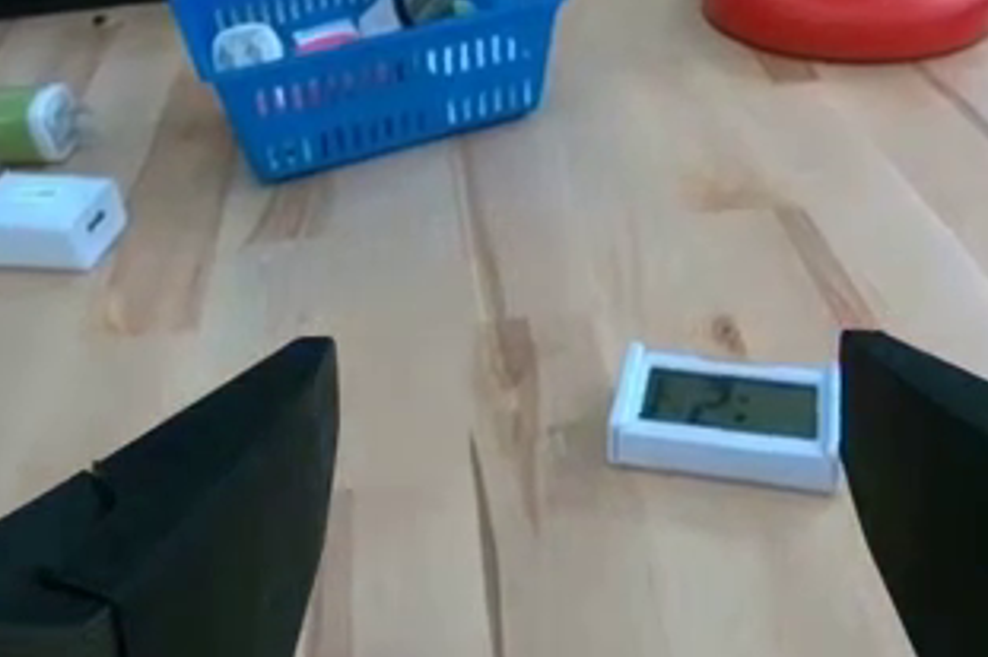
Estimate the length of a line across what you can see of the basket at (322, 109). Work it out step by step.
Actual size ≈ 13.7 cm
Edge pixels: (214, 86), (552, 11)
Size in the image = sqrt((552 - 214)^2 + (86 - 11)^2) = 346 px
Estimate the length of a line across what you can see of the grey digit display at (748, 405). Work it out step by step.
Actual size ≈ 4.7 cm
Edge pixels: (645, 394), (818, 413)
Size in the image = sqrt((818 - 645)^2 + (413 - 394)^2) = 174 px
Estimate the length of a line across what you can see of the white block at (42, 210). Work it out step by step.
Actual size ≈ 3.6 cm
Edge pixels: (42, 176), (42, 268)
Size in the image = 268 - 176 = 92 px
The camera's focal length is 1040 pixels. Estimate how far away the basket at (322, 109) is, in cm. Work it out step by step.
Depth = focal length * actual size / size in the image = 1040 * 13.7 / 346 = 41.2 cm
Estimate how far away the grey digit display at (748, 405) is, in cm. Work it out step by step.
Depth = focal length * actual size / size in the image = 1040 * 4.7 / 174 = 28.1 cm
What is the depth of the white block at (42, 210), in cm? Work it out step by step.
Depth = focal length * actual size / size in the image = 1040 * 3.6 / 92 = 40.7 cm
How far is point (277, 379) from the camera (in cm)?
9.4
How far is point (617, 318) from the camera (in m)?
0.338
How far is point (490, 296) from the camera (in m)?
0.354
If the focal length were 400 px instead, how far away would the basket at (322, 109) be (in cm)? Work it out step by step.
Depth = focal length * actual size / size in the image = 400 * 13.7 / 346 = 15.8 cm
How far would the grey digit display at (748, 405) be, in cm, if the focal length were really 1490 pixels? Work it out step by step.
Depth = focal length * actual size / size in the image = 1490 * 4.7 / 174 = 40.2 cm
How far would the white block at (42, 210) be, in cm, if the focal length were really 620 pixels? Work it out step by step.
Depth = focal length * actual size / size in the image = 620 * 3.6 / 92 = 24.3 cm
